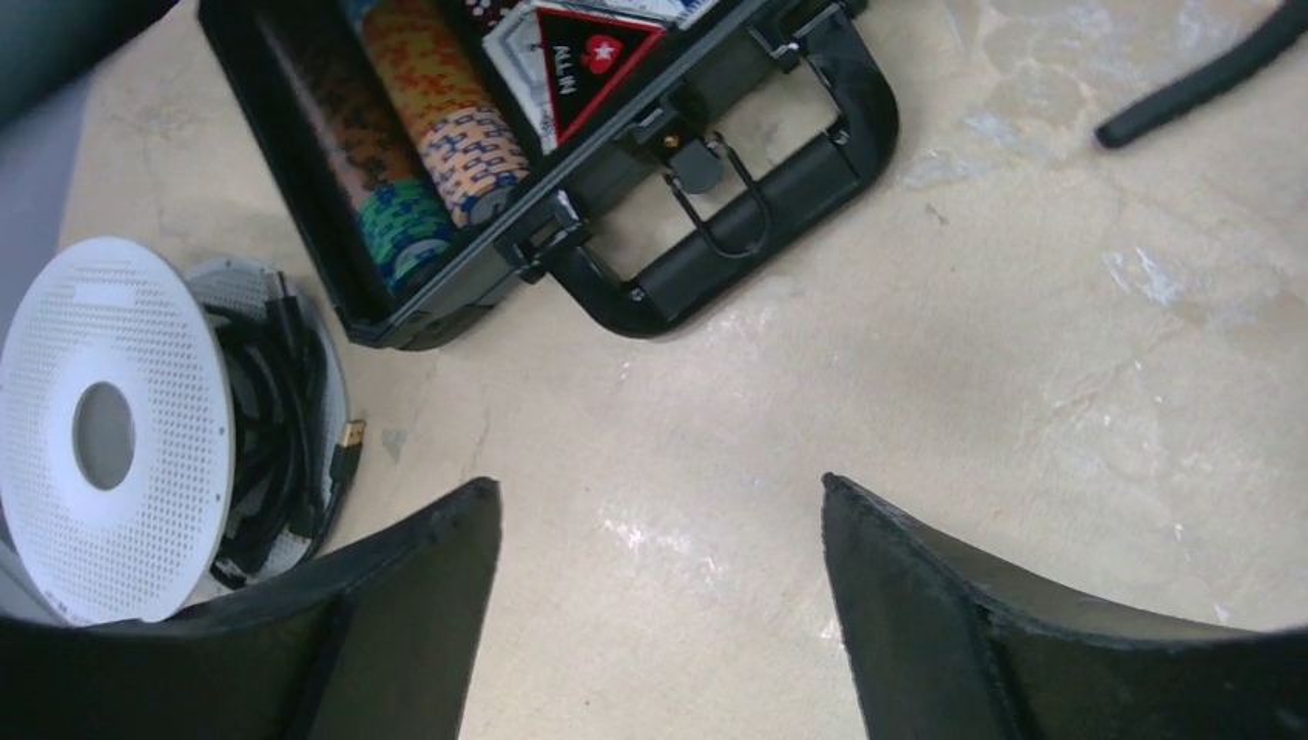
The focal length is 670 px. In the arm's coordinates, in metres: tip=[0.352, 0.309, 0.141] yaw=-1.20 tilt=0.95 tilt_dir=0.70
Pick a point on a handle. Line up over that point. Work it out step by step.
Handle: at (647, 304)
Where the gripper would land: (793, 466)
Gap right in the picture ~ -0.052 m
Gap up in the picture ~ 0.063 m
Picture right, in the arm's axes = (cos(yaw), sin(yaw)) = (cos(-1.20), sin(-1.20)) = (0.362, -0.932)
Picture up, in the arm's axes = (-sin(yaw), cos(yaw)) = (0.932, 0.362)
Move = gap right * picture right + gap up * picture up = -0.052 * (0.362, -0.932) + 0.063 * (0.932, 0.362) = (0.040, 0.071) m
New position = tip + move = (0.352, 0.309) + (0.040, 0.071) = (0.392, 0.380) m
Length of the move = sqrt(0.040**2 + 0.071**2) = 0.081 m
Lined up before moving (within 0.02 m)? 0.081 >= 0.02, so no
